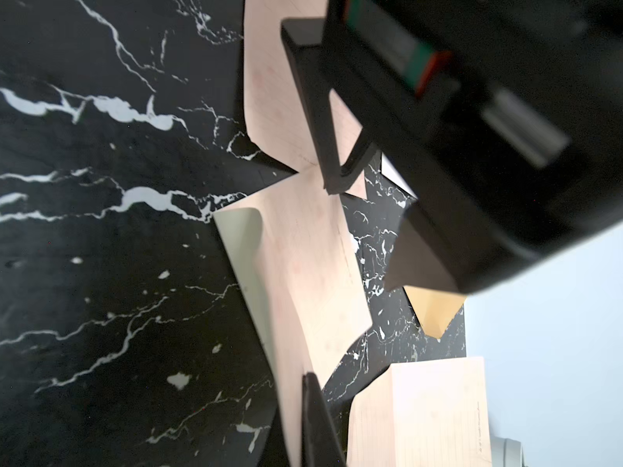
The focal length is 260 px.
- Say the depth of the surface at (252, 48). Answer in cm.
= 15.2
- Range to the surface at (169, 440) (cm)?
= 10.8
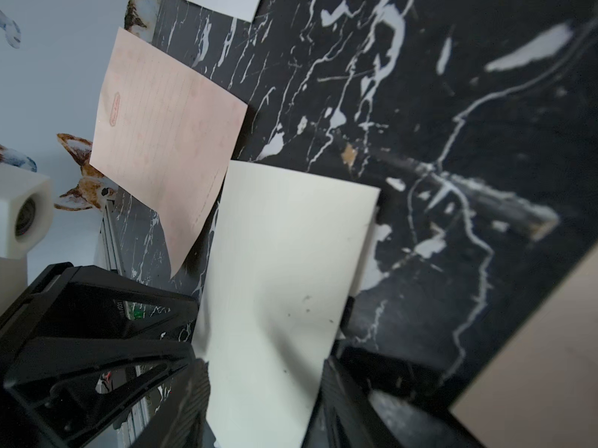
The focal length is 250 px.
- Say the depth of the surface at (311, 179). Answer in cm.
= 11.4
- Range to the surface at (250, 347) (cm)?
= 12.7
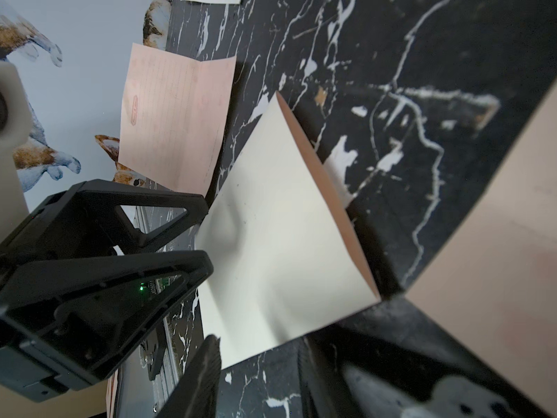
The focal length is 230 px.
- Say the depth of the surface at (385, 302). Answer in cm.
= 7.7
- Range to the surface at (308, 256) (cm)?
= 10.4
